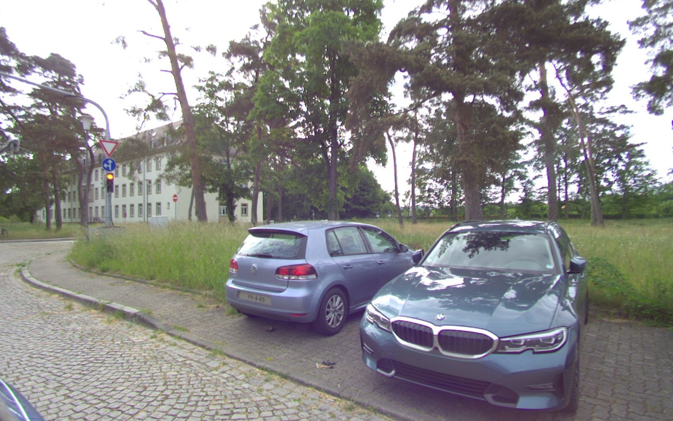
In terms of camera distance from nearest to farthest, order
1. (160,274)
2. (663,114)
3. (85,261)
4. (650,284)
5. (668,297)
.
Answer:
(668,297)
(650,284)
(160,274)
(85,261)
(663,114)

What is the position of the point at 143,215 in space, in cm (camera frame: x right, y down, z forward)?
(-3141, 78, 6054)

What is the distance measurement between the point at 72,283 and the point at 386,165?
693 inches

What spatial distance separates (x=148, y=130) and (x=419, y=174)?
125 ft

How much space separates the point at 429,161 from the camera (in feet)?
183

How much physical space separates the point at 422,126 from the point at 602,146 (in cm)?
5013

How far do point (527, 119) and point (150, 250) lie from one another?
413 inches

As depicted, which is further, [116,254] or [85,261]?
[85,261]

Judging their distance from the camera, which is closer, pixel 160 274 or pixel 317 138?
pixel 160 274

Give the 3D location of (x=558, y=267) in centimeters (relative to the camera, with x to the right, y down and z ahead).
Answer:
(223, 55, 394)

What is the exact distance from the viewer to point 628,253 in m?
6.01

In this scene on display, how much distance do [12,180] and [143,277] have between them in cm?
3430

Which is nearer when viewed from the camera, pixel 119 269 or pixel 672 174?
pixel 119 269

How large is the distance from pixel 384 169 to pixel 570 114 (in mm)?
12802

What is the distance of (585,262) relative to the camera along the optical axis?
153 inches

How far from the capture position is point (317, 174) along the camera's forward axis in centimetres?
2507

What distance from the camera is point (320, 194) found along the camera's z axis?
2578cm

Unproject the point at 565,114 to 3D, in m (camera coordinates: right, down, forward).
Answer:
(6.26, -2.56, 10.80)

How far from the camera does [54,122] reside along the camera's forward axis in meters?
34.7

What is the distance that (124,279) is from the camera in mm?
8847

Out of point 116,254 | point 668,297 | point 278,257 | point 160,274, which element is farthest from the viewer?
point 116,254

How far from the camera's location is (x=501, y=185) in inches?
439

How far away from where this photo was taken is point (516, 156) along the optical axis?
32.3 feet
